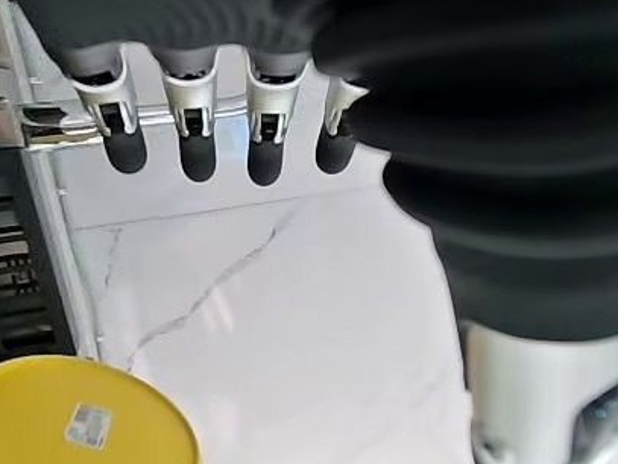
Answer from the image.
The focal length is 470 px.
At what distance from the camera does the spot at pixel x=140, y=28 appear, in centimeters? The spot at pixel x=140, y=28 is at a depth of 8.0 centimeters.
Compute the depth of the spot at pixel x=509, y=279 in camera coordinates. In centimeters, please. The spot at pixel x=509, y=279 lies at roughly 6.9 centimeters from the camera.
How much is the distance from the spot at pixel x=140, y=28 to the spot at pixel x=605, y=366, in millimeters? distance from the spot at pixel x=140, y=28 to the spot at pixel x=605, y=366 is roughly 91 millimeters
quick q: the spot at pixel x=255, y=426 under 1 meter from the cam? Yes.
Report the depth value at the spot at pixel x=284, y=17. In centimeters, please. The camera sees the spot at pixel x=284, y=17 at a depth of 6.9 centimeters.
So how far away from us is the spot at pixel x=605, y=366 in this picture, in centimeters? Measured from the camera, the spot at pixel x=605, y=366 is 7.5 centimeters away.
